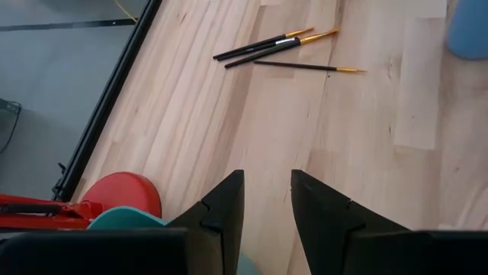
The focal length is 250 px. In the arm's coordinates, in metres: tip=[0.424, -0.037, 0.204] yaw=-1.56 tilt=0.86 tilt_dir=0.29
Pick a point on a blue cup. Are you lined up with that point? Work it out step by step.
Blue cup: pixel (468, 27)
Going straight down, the gripper lands at: (310, 232)
Offset right in the image ≈ 0.198 m
Offset up in the image ≈ 0.196 m
Image right, in the arm's axes = (cos(yaw), sin(yaw)) = (cos(-1.56), sin(-1.56)) = (0.011, -1.000)
Image up, in the arm's axes = (-sin(yaw), cos(yaw)) = (1.000, 0.011)
Move = offset right × image right + offset up × image up = 0.198 × (0.011, -1.000) + 0.196 × (1.000, 0.011) = (0.198, -0.196) m
New position = tip + move = (0.424, -0.037) + (0.198, -0.196) = (0.622, -0.233) m
Length of the move = √(0.198² + (-0.196)²) = 0.279 m
Lined up (within 0.02 m)? 0.279 ≥ 0.02, so no
